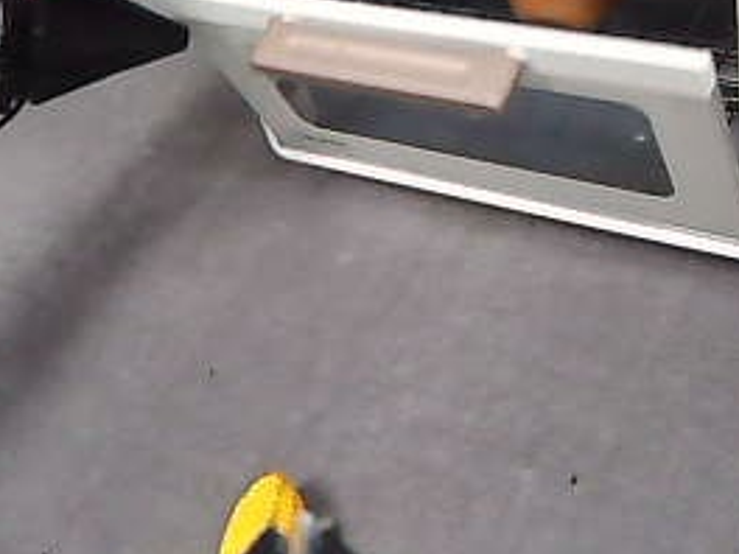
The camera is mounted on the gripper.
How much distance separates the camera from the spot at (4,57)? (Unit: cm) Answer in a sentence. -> From the viewpoint of this photo, the spot at (4,57) is 60.0 centimeters away.
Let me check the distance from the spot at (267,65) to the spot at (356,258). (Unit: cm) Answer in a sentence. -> The actual distance between the spot at (267,65) and the spot at (356,258) is close to 14.9 centimeters.
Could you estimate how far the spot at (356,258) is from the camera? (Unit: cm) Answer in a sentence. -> The spot at (356,258) lies at roughly 74.1 centimeters from the camera.
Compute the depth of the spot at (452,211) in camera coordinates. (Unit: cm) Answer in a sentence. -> The spot at (452,211) appears at a camera distance of 74.8 centimeters.
